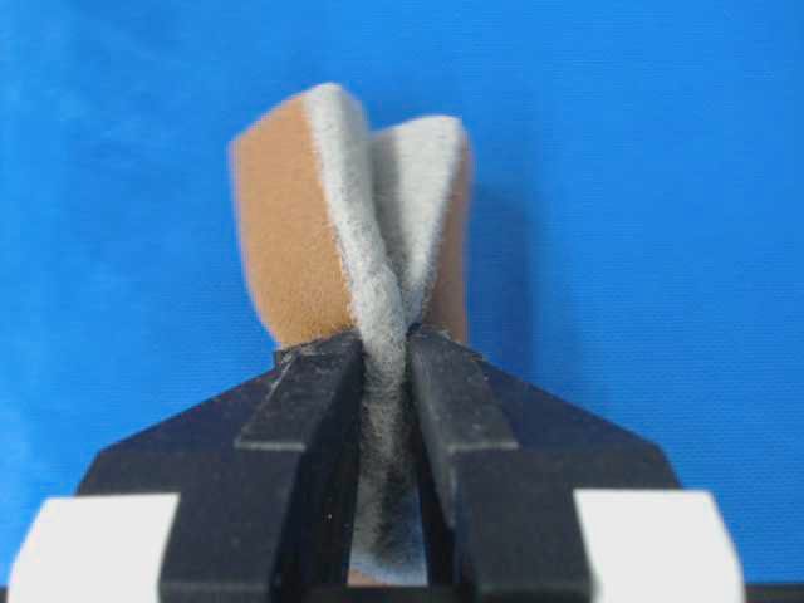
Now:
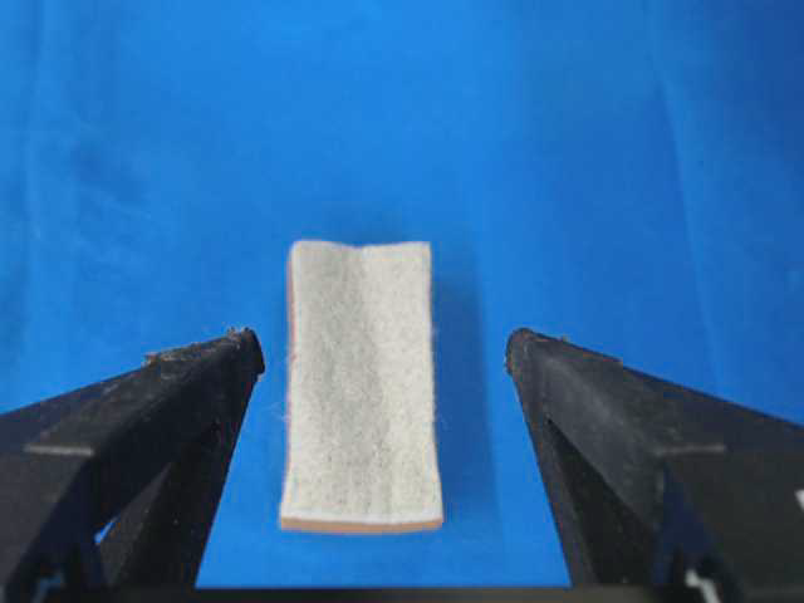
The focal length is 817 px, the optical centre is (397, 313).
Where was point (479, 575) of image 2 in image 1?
out of view
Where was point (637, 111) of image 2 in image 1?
out of view
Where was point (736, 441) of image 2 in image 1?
on the gripper
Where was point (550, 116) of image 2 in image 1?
out of view
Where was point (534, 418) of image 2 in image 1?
on the gripper
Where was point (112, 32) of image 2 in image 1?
out of view
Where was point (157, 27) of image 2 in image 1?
out of view
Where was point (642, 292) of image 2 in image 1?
out of view
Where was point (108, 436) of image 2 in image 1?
on the gripper
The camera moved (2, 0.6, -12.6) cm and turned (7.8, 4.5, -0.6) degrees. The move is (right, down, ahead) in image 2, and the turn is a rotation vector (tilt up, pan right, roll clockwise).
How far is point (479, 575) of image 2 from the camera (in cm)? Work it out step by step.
Match in image 1: out of view, so can't triangulate
Depth by eye ≈ 30.5 cm
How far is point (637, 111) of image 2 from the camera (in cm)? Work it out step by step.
Match in image 1: out of view, so can't triangulate
Depth by eye ≈ 38.4 cm
